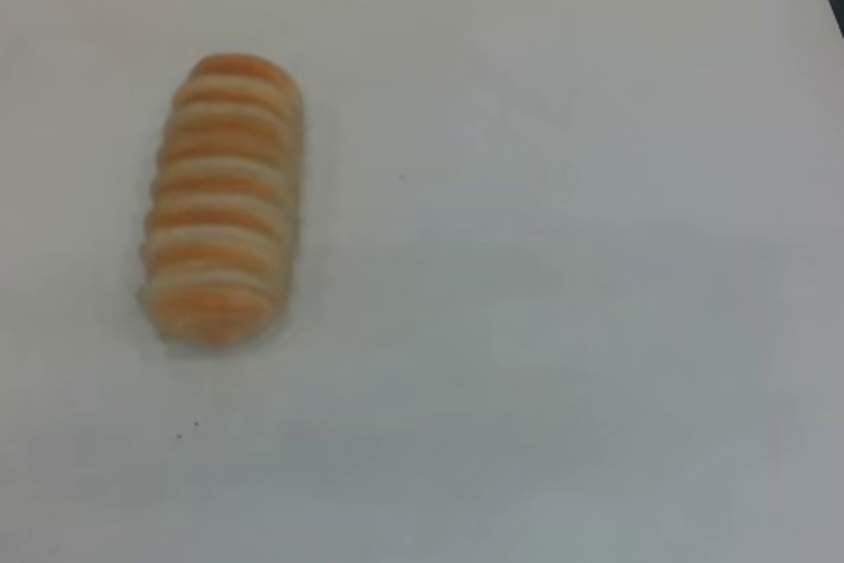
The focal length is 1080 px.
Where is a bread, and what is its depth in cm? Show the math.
Position in the image: (221, 200)
Edge pixels: (152, 190), (300, 210)
Apparent span = sqrt((300 - 152)**2 + (210 - 190)**2) = 149 px
True span ~ 6.5 cm
Distance from the camera = focal length * true span / apparent span = 1080 * 6.5 / 149 = 47.1 cm
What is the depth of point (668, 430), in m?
0.46
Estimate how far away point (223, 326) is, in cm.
45.4
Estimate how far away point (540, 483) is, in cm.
45.1
